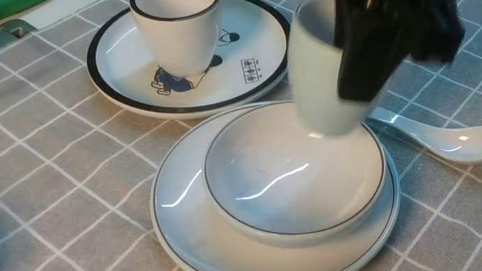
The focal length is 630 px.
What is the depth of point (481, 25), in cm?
65.9
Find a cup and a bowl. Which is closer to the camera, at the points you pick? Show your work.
Cup: pixel (174, 1), depth ≈ 55.8 cm
Bowl: pixel (294, 181), depth ≈ 47.9 cm
Depths: 47.9 < 55.8
Answer: bowl
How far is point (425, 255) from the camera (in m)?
0.44
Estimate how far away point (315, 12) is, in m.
0.40
